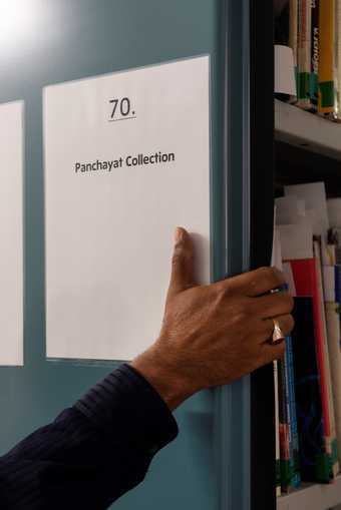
lens-to-red book located at (314, 291) distance (cm):
142
lens-to-white paper sign located at (122, 203) distance (cm):
127
lens-to-book located at (308, 397) distance (cm):
140
lens-to-blue book spine located at (293, 415) distance (cm):
137
lens-to-point at (108, 295) distance (cm):
127
